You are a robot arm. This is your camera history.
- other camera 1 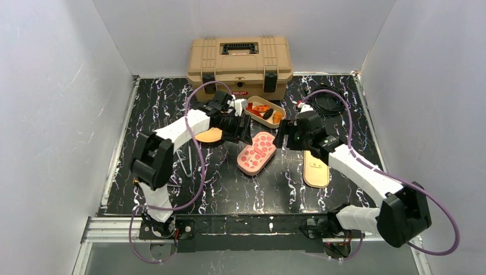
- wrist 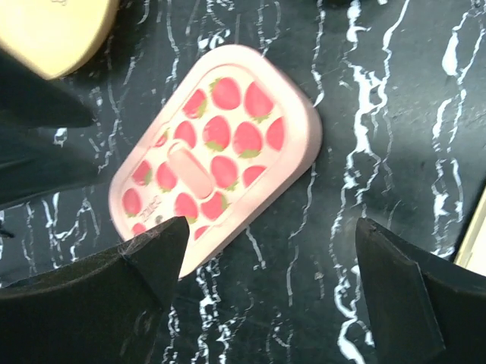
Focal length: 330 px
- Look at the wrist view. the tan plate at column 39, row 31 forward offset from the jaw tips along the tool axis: 0.25 metres
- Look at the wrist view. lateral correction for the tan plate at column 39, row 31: left
